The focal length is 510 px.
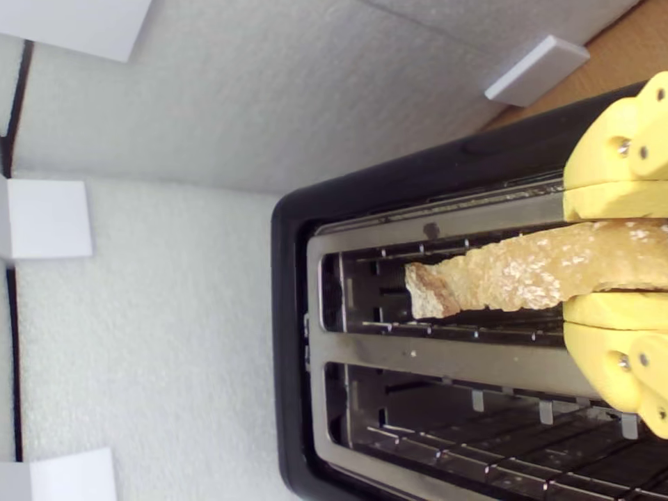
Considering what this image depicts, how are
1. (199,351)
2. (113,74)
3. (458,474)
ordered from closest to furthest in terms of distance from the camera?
(458,474)
(113,74)
(199,351)

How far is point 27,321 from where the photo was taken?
16.01 inches

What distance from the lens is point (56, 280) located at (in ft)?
1.423

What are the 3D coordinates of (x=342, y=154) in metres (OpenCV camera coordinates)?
(0.010, -0.105, 0.570)

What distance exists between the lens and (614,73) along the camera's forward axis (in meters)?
0.501

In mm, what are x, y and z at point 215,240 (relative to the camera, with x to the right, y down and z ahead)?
(-127, -11, 542)

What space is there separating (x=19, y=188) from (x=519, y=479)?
1.480ft

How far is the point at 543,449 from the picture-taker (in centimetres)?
33.1

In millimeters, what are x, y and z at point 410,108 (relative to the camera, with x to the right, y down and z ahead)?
(76, -141, 524)

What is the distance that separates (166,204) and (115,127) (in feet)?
0.344

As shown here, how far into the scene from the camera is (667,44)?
46.5cm

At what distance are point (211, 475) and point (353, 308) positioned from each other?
0.197 meters

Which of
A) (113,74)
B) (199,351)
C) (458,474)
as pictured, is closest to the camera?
(458,474)

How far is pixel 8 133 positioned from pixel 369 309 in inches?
13.40

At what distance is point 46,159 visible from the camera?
458 millimetres

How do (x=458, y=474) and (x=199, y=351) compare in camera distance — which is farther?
(x=199, y=351)

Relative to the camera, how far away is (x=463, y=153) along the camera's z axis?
0.298m

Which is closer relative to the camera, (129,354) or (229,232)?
(129,354)

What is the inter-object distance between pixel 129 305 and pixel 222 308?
0.091 metres

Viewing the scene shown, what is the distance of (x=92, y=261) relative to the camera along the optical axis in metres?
0.458

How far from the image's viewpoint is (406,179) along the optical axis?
327 mm

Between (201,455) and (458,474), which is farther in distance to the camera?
(201,455)

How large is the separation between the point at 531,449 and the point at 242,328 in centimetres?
28.4
